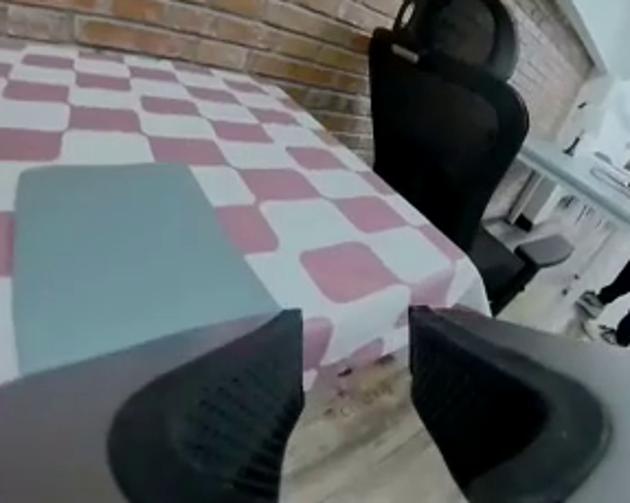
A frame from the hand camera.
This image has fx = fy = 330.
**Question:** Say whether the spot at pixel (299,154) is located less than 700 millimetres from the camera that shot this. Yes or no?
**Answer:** yes

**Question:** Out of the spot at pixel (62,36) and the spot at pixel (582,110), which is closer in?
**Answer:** the spot at pixel (62,36)

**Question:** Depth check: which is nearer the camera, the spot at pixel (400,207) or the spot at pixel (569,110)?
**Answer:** the spot at pixel (400,207)

